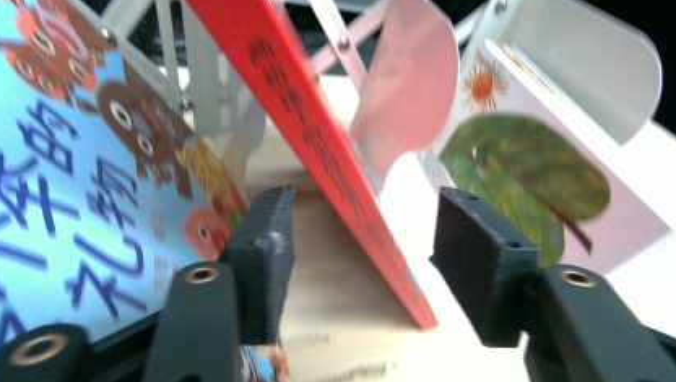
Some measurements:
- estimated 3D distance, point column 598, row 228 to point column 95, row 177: 9.0 in
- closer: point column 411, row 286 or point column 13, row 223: Point column 13, row 223
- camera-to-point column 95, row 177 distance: 4.7 in
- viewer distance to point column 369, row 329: 8.7 in
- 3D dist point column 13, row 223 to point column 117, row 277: 1.3 in
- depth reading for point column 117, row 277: 4.2 in
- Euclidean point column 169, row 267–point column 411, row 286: 4.5 in
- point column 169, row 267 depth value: 5.3 in
